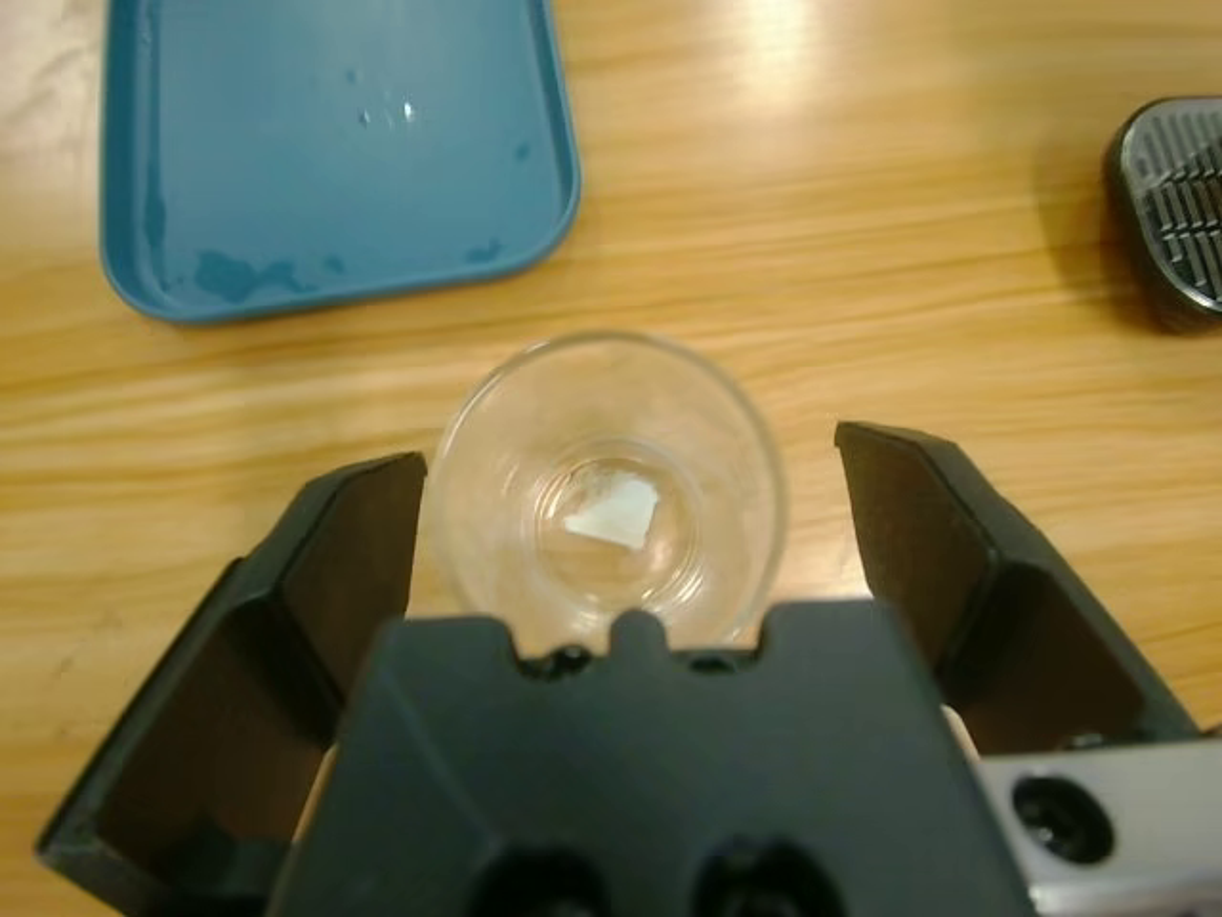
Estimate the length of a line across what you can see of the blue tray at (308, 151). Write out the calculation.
Real size ≈ 17.4 cm
Opposite edges: (104, 161), (577, 161)
Size in the image = 577 − 104 = 473 px
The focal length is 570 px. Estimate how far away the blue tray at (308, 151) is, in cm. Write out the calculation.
Depth = focal length × real size ÷ size in the image = 570 × 17.4 ÷ 473 = 21.0 cm
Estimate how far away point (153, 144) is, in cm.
21.1
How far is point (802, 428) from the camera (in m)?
0.199
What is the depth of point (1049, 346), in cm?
20.4
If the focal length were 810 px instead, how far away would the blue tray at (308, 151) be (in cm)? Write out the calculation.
Depth = focal length × real size ÷ size in the image = 810 × 17.4 ÷ 473 = 29.8 cm
